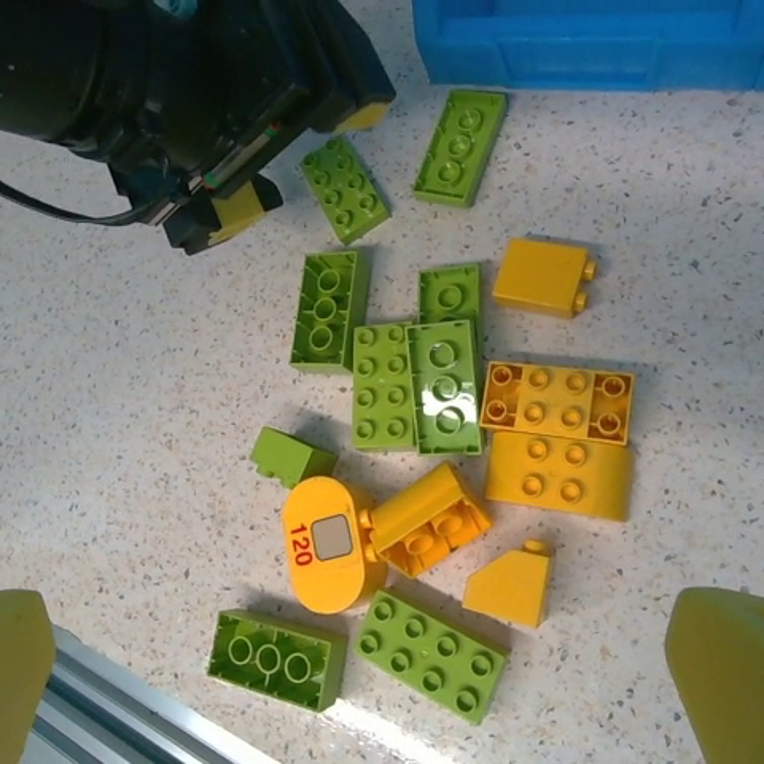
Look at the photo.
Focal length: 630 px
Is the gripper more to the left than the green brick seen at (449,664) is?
yes
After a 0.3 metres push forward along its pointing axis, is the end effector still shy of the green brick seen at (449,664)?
no
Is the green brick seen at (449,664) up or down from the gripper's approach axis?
down
